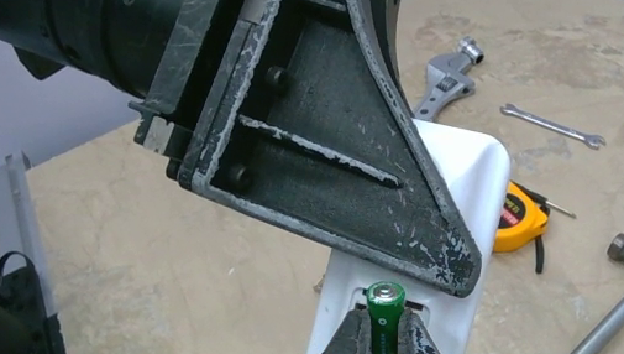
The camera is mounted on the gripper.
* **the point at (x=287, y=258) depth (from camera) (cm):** 46.5
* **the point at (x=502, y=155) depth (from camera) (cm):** 15.7
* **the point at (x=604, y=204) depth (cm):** 41.8
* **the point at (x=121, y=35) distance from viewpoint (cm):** 18.4
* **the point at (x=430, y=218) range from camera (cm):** 14.8
